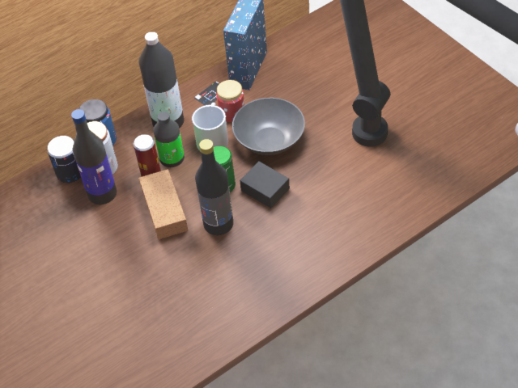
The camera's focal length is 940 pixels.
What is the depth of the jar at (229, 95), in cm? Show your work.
Real size ≈ 10.4 cm
Endpoints: (228, 80), (233, 118)
Apparent size = √((233 − 228)² + (118 − 80)²) = 38 px
Depth = focal length × real size / apparent size = 940 × 10.4 / 38 = 257.3 cm
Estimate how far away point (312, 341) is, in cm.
296.0
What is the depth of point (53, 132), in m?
2.957
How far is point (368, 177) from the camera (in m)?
2.412
